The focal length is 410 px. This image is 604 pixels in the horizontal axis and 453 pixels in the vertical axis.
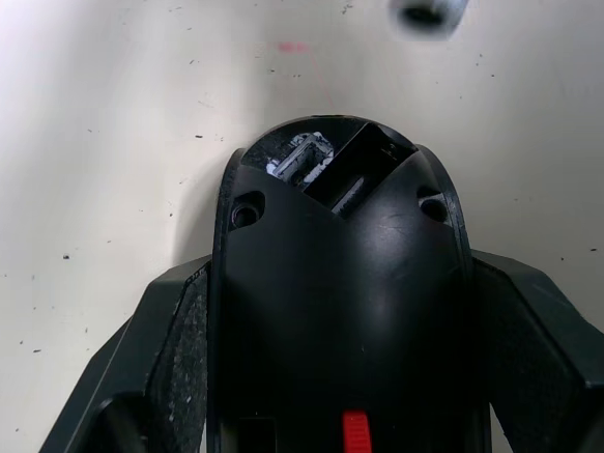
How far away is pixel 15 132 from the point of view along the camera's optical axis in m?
0.13

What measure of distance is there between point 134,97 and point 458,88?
0.11m

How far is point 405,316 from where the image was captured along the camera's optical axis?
0.08m

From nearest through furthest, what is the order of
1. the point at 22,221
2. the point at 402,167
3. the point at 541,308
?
the point at 541,308 → the point at 402,167 → the point at 22,221

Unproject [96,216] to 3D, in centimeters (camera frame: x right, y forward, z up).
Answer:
(-6.0, 11.7, 0.3)

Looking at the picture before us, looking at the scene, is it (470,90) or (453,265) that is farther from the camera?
(470,90)

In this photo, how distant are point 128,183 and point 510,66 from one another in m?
0.13

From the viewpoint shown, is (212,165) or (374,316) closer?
(374,316)

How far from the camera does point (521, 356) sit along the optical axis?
6.6 cm

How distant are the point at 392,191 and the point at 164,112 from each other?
0.268 ft

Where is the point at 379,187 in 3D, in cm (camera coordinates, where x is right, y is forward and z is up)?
(1.7, 8.9, 0.9)

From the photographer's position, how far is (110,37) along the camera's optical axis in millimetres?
143

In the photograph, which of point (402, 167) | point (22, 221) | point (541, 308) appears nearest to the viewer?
point (541, 308)

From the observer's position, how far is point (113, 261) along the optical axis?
112 mm

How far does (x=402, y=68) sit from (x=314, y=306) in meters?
0.09

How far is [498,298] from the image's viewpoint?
7.5cm

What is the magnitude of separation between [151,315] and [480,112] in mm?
112

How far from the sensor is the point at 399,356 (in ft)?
0.25

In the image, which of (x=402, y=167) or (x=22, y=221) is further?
(x=22, y=221)

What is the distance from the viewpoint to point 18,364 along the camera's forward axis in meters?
0.10

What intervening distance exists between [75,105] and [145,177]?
39 mm

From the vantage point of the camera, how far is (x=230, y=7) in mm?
147

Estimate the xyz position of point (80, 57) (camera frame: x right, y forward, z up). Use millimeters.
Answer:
(-78, 140, 59)
